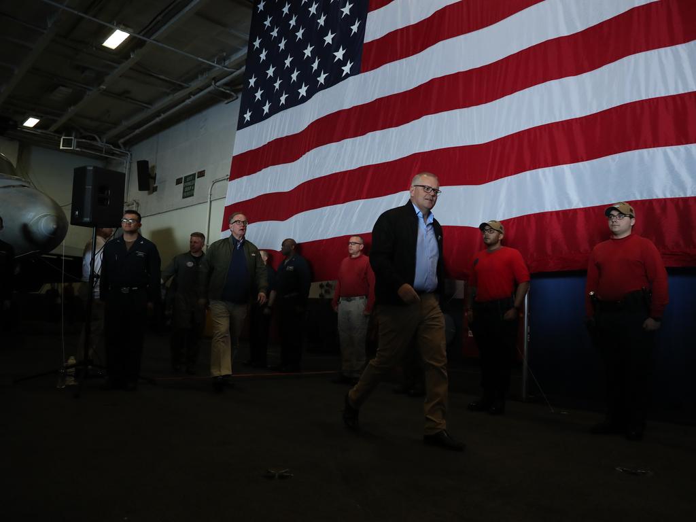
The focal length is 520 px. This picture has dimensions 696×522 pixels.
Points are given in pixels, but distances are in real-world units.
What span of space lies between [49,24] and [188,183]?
4642mm

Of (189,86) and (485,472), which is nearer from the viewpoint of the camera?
(485,472)

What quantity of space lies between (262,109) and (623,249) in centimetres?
451

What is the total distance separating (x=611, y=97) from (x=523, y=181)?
0.76 metres

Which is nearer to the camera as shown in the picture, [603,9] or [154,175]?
[603,9]

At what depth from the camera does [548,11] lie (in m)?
3.83

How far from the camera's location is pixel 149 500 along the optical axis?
1.71 meters

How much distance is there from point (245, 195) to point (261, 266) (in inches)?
80.3

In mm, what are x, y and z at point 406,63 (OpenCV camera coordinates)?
(529, -1798, 4711)

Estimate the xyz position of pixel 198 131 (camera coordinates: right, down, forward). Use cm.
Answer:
(-365, -316, 1262)

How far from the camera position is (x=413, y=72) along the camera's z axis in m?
4.62

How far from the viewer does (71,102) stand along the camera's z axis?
12734mm

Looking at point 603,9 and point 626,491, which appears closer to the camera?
point 626,491

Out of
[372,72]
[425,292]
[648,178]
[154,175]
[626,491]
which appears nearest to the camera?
[626,491]

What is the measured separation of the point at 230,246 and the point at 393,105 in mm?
1972

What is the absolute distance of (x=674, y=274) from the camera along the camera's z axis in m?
3.46

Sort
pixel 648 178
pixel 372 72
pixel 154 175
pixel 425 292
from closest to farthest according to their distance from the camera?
pixel 425 292 < pixel 648 178 < pixel 372 72 < pixel 154 175

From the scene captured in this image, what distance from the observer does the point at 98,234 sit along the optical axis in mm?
5082

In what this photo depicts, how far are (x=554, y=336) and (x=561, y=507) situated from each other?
2.48 meters

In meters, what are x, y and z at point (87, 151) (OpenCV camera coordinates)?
(-7.50, -3.14, 14.89)

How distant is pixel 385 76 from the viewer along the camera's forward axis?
486 cm

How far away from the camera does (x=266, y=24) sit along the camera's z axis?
6.52m

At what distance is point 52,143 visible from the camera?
14.7 metres
